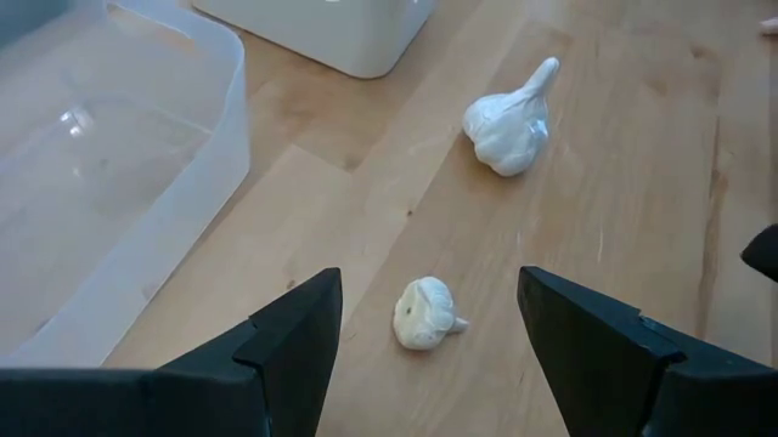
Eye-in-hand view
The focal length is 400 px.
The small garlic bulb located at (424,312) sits 0.09 metres from the gripper's fingertips.
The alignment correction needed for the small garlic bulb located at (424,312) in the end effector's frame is 0.01 metres to the right and 0.05 metres down.
